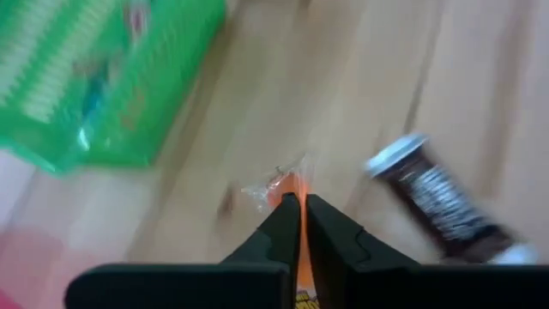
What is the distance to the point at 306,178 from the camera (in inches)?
5.96

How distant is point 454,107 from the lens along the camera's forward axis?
145mm

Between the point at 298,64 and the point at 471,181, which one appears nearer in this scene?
the point at 471,181

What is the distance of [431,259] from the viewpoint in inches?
5.07

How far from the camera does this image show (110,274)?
35 mm

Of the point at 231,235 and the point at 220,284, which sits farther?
the point at 231,235

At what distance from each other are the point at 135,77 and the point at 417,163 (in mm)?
142

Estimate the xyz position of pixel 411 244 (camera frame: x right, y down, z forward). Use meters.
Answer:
(0.064, 0.042, 0.132)

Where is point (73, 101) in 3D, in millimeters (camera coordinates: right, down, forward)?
(-142, -39, 191)

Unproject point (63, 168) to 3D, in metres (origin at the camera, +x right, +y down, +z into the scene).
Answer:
(-0.088, 0.005, 0.113)

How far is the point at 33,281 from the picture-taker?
0.552 feet

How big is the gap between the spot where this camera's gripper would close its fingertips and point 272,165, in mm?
51

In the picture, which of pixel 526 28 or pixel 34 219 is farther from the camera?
pixel 34 219

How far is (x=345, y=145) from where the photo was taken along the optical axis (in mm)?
152

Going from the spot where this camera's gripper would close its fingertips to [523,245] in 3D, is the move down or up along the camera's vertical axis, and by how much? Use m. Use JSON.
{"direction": "down", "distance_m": 0.020}

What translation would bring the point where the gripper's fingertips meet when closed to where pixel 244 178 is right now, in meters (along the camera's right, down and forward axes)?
(-0.028, -0.007, 0.049)

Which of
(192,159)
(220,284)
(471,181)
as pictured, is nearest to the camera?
(220,284)

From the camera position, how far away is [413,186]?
134mm

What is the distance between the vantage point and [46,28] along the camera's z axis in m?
0.176

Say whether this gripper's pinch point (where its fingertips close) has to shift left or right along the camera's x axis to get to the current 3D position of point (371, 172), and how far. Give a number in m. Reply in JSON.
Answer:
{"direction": "right", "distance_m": 0.039}

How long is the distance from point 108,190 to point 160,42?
3.92 inches

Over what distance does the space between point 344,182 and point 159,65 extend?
11.4 centimetres

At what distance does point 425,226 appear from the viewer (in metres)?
0.130

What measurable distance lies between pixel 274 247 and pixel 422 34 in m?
0.157

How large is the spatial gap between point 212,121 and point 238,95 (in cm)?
2.3

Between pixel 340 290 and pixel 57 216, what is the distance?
0.634 feet

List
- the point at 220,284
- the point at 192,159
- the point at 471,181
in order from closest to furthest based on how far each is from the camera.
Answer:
the point at 220,284, the point at 471,181, the point at 192,159
